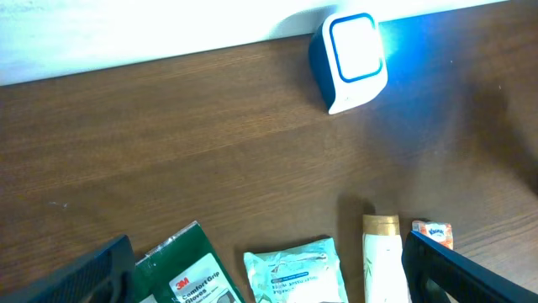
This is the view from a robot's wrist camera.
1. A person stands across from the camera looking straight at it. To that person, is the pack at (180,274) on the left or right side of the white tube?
right
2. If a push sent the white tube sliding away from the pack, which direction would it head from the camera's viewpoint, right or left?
right
